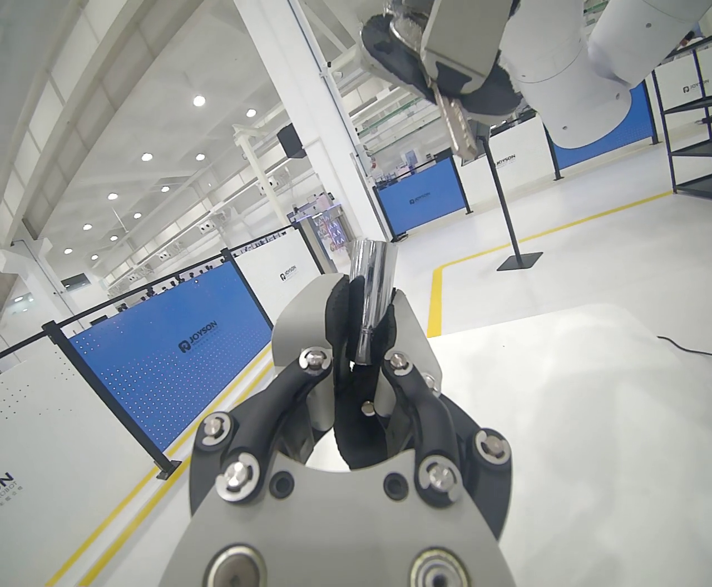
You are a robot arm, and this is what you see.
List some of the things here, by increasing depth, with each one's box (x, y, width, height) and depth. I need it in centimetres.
- blue partition panel: [71, 263, 200, 187], 193.6 cm
- black metal stand: [483, 141, 60, 130], 217.7 cm
- white partition panel: [236, 230, 84, 93], 331.1 cm
- white partition panel: [454, 116, 100, 94], 415.6 cm
- blue partition panel: [378, 158, 86, 77], 483.6 cm

